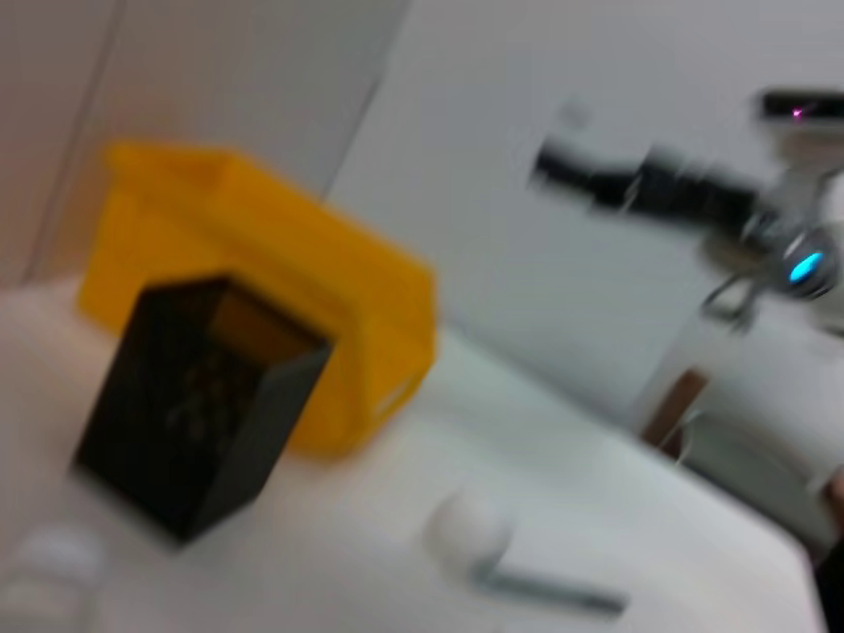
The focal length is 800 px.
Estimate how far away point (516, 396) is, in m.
0.773
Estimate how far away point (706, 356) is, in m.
2.540
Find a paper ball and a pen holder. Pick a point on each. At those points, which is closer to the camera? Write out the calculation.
Paper ball: pixel (468, 529), depth ~ 46.2 cm
Pen holder: pixel (199, 402), depth ~ 35.9 cm
Depths: 35.9 < 46.2
Closer to the camera: pen holder
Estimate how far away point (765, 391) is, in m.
2.490
